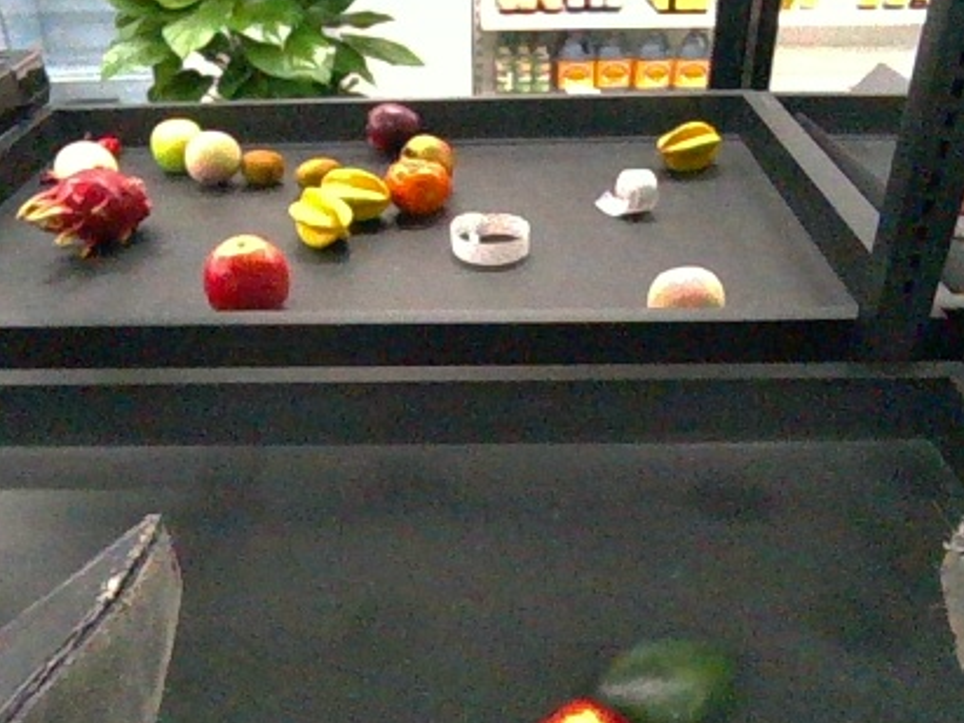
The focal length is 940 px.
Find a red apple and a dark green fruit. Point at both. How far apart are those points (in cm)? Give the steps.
Red apple: at (245, 273), depth ≈ 102.9 cm
Dark green fruit: at (662, 684), depth ≈ 57.2 cm
Gap in the image plane ≈ 45.8 cm
Depth gap = 102.9 - 57.2 = 45.7 cm
Straight-line distance = √(gap in the image plane² + depth gap²) = √(45.8² + 45.7²) = 64.7 cm
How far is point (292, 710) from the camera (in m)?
0.620
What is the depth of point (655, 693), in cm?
56.9
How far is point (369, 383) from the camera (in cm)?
82.6
